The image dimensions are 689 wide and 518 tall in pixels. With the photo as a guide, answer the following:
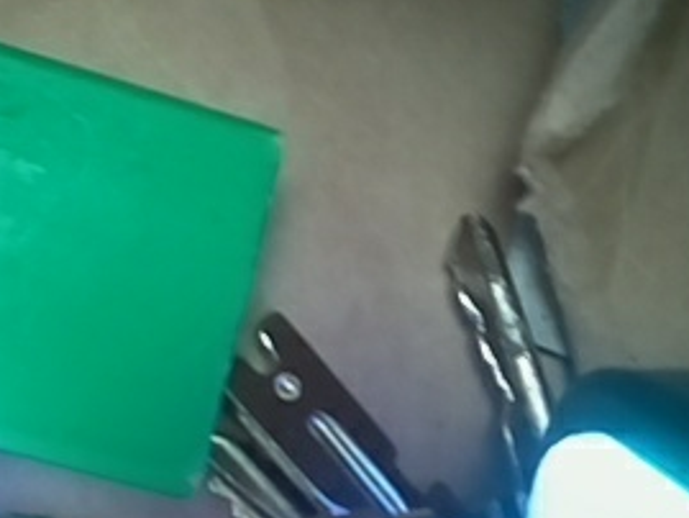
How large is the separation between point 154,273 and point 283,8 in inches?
1.40

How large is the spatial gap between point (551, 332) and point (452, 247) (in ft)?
0.041

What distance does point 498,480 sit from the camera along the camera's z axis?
3.31 inches

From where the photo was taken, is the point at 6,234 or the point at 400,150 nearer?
the point at 6,234

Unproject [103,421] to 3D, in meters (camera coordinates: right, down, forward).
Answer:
(-0.017, 0.012, 0.060)

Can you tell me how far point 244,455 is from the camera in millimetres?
77

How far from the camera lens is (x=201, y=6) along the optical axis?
8.2 centimetres

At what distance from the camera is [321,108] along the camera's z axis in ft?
0.278

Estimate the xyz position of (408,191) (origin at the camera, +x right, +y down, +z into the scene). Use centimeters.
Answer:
(0.6, -0.7, 8.6)

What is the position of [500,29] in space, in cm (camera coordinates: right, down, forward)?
(1.7, -2.5, 9.2)

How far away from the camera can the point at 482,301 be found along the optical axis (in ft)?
0.284

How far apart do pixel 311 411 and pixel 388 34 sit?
39 mm

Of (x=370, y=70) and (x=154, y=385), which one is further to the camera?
(x=370, y=70)

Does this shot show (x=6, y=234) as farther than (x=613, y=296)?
No

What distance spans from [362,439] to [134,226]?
3.1 centimetres

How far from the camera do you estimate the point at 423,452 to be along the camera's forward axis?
8.2 cm

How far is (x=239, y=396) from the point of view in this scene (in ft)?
0.253

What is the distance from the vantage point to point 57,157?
2.43 inches

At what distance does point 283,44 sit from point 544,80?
0.095 feet

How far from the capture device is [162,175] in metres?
0.064
